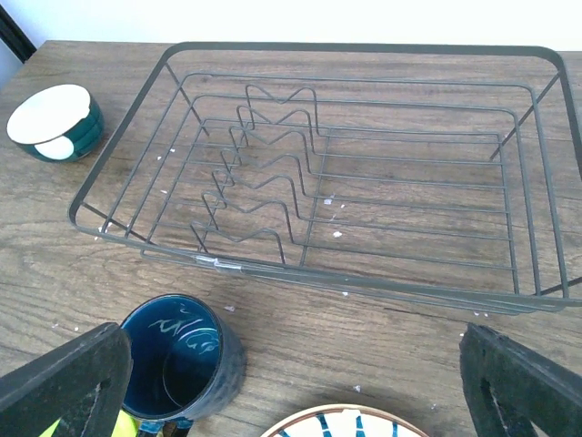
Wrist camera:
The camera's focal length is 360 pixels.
If I want the fingers aimed exactly at the dark blue mug near (188,357), how do I shift them without going forward in cm? left by 9.8 cm, down by 18.6 cm
Based on the wrist camera, what up or down move of the end effector aligns it with the striped plate near (338,419) in cm? down by 18.1 cm
which way to nudge the arm for the rack near (378,172), left or right right
Looking at the gripper, is the striped plate near (338,419) off to its left or its right? right
